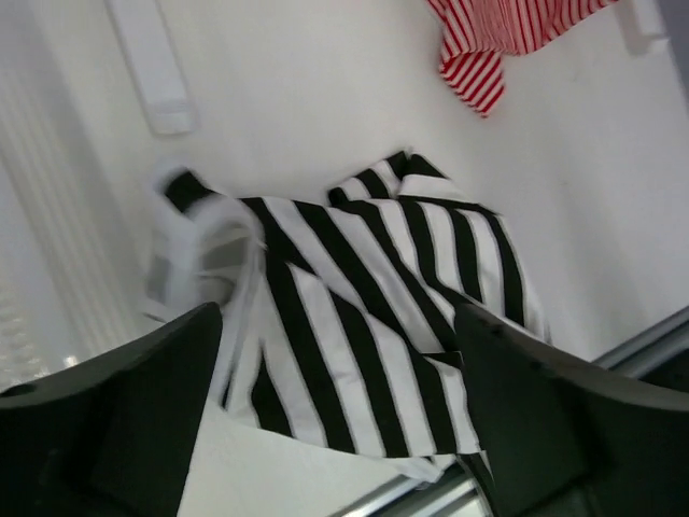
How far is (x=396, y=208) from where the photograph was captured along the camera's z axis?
335 mm

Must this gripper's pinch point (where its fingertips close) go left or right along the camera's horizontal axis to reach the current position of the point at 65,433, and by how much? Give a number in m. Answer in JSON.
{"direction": "left", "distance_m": 0.043}

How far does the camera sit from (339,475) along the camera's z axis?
337 millimetres

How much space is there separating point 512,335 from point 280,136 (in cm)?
28.0

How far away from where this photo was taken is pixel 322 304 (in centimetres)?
30.1

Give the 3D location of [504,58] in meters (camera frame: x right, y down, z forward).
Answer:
(0.163, -0.210, 0.429)

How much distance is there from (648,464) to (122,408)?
91 millimetres

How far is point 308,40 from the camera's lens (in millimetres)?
359

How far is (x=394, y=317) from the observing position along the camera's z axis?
0.331 meters

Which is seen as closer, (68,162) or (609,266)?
(68,162)

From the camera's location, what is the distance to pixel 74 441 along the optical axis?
0.069m

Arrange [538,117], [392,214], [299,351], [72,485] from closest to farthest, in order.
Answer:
[72,485], [299,351], [392,214], [538,117]

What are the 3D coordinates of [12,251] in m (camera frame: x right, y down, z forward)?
(-0.219, -0.007, 0.272)

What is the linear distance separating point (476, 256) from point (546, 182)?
142 mm

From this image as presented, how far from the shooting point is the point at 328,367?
0.958 feet

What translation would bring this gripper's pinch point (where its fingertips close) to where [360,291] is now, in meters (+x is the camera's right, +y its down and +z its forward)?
(0.013, 0.003, 0.177)

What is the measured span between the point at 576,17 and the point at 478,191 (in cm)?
18.7

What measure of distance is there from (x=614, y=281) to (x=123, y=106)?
502 millimetres

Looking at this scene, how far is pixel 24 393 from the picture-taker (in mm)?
72

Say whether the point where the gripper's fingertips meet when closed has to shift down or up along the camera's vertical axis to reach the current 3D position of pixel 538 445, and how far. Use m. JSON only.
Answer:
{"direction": "down", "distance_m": 0.020}

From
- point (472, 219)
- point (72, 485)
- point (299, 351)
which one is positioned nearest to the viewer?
point (72, 485)

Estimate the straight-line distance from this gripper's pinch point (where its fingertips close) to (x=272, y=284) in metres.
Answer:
0.156

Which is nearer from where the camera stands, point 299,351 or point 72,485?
point 72,485

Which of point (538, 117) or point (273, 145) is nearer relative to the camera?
point (273, 145)

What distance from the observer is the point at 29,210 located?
0.280 meters

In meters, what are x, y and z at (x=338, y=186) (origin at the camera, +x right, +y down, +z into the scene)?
(-0.006, -0.063, 0.350)

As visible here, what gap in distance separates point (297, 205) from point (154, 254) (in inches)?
4.35
